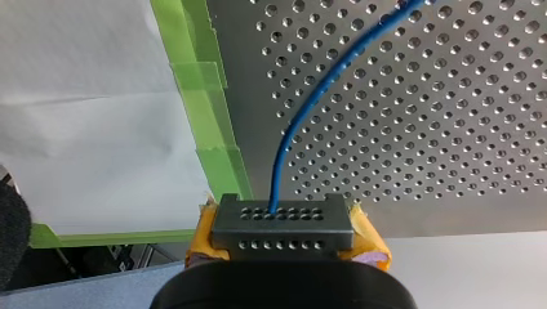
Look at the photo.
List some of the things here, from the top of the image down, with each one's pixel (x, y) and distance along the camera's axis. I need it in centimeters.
1. perforated metal plate: [439, 128], 34.0 cm
2. white paper sheet: [96, 137], 39.8 cm

